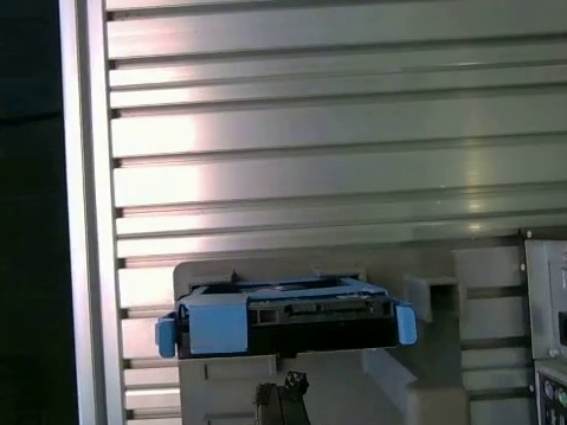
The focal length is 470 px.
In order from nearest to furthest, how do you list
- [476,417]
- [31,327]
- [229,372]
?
[229,372] < [476,417] < [31,327]

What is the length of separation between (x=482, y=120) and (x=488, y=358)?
0.612 feet

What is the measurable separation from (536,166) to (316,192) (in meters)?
0.175

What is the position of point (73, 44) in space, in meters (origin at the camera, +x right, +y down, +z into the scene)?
(-0.168, -0.135, 0.365)

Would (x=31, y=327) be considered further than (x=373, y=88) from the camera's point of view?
Yes

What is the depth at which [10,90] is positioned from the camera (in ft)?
3.791

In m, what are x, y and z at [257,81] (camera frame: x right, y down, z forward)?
(-0.021, -0.104, 0.373)

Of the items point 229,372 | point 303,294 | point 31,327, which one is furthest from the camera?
point 31,327

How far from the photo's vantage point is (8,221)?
1132mm

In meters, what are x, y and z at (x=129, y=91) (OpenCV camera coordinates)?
(-0.123, -0.097, 0.368)

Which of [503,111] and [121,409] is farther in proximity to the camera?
[503,111]

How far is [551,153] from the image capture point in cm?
38.4

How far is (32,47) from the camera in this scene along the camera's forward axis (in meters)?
1.166

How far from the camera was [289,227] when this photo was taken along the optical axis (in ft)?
1.213

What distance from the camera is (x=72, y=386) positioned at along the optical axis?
1123 mm

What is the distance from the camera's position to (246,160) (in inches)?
14.58

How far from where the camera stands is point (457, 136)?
380 millimetres

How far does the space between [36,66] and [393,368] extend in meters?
1.222

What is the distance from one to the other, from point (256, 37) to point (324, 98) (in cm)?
7.4

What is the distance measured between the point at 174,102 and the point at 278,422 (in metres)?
0.290

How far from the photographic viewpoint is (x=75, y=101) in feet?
1.192

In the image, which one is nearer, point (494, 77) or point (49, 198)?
point (494, 77)
